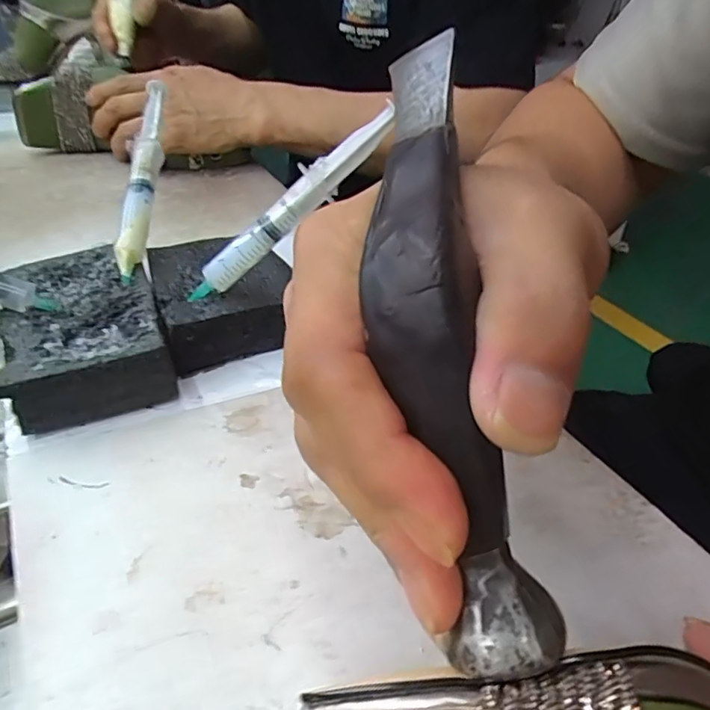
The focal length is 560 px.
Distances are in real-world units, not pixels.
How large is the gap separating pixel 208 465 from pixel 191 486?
1.3 cm

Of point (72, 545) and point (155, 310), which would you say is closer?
point (72, 545)

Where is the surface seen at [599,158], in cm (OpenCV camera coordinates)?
(13.3, -10.7, 30.8)

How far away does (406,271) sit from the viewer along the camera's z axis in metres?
0.121

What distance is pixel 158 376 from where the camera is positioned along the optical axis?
285 millimetres

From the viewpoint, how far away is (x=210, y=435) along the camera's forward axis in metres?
0.279

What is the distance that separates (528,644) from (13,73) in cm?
107.1

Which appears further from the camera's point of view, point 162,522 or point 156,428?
point 156,428

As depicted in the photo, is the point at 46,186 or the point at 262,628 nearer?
the point at 262,628

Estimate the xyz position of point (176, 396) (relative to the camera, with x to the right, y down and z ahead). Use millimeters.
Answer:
(-94, 22, 297)

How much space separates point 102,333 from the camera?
0.297 m

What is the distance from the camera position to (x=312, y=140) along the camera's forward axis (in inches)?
21.59

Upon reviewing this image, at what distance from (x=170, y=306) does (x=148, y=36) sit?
480 millimetres

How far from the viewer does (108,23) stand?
587mm

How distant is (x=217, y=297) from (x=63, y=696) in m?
0.197

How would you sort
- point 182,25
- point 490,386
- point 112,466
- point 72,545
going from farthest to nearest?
point 182,25 → point 112,466 → point 72,545 → point 490,386

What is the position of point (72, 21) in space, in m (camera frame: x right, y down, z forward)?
(-0.430, -0.507, 0.857)

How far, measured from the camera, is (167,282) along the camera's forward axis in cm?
33.2

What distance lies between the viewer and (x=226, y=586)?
0.218 meters

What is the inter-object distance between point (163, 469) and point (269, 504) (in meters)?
0.055

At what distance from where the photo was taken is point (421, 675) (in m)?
0.130

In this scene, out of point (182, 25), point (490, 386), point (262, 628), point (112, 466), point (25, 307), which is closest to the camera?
point (490, 386)

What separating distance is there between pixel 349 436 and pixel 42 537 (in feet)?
0.592
